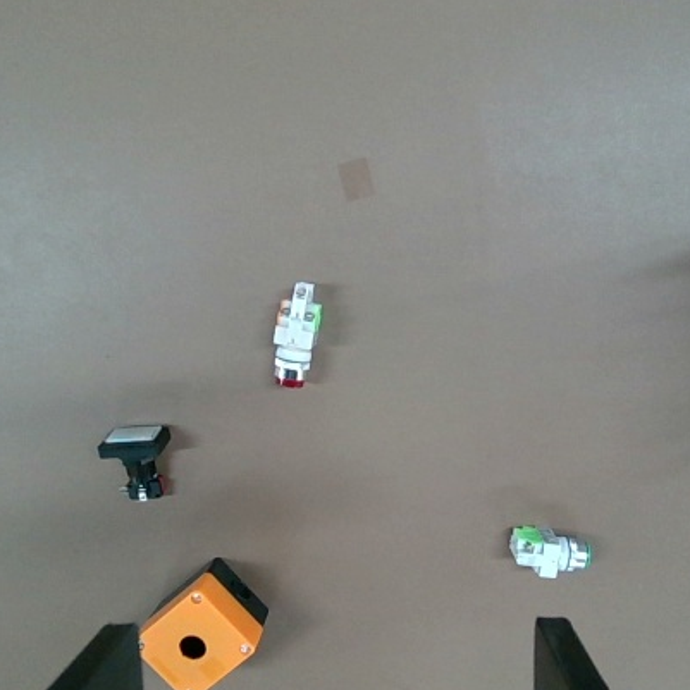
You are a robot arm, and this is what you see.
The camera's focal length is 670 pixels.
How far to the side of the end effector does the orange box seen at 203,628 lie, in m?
Roughly 0.133 m to the left for the orange box seen at 203,628.
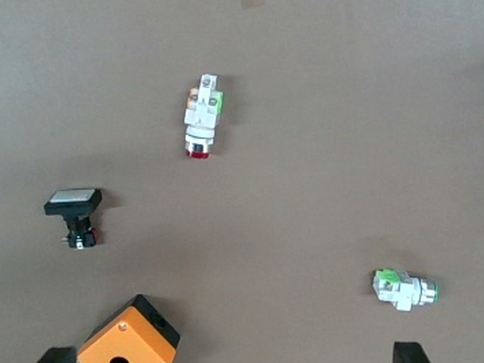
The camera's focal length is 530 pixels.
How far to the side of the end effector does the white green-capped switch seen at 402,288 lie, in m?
Roughly 0.142 m to the right for the white green-capped switch seen at 402,288.
